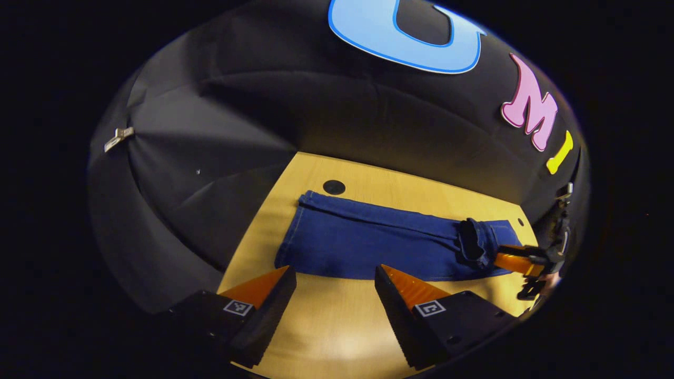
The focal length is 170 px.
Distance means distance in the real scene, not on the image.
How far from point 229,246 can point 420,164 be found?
63.0cm

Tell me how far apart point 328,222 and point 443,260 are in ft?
0.85

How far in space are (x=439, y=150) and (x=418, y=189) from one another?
0.14 m

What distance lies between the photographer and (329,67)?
8.93 inches

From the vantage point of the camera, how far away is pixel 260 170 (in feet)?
1.50

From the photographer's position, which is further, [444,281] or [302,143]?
[302,143]

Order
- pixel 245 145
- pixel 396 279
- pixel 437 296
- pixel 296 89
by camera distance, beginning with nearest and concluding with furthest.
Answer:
pixel 437 296
pixel 396 279
pixel 296 89
pixel 245 145

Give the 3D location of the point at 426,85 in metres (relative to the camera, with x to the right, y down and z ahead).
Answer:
(0.160, -0.229, 0.225)

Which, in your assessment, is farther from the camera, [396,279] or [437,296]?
[396,279]

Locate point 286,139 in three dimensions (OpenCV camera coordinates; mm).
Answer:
(-146, -164, 426)

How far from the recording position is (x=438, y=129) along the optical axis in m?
0.31

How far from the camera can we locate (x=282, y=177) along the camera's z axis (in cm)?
41.3

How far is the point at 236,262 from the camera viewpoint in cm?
21.9

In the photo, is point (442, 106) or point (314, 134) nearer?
point (442, 106)

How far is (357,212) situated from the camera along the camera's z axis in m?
0.35

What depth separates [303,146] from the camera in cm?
45.2

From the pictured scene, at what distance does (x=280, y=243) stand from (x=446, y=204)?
446 mm

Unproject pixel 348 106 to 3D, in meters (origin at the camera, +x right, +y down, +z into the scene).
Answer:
(0.016, -0.202, 0.307)

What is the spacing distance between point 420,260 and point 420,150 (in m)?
0.30

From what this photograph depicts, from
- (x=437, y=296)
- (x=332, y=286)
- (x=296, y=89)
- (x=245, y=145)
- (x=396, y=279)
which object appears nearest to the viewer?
(x=437, y=296)

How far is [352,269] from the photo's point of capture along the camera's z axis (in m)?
0.25

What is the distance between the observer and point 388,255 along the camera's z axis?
284mm

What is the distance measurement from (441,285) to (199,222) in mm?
646
